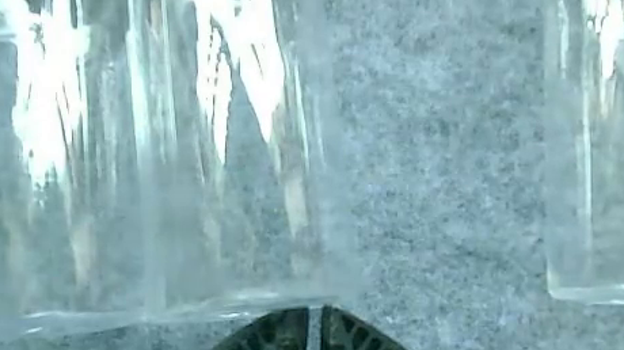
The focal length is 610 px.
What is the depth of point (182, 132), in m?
0.148
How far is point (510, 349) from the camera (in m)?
0.134
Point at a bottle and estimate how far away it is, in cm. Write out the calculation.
Position in the image: (248, 229)
Opposite edges: (135, 104), (330, 84)
Apparent size = √((330 - 135)² + (104 - 84)²) = 196 px
Actual size ≈ 4.7 cm
Depth = focal length × actual size / apparent size = 610 × 4.7 / 196 = 14.6 cm
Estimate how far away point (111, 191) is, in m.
0.147
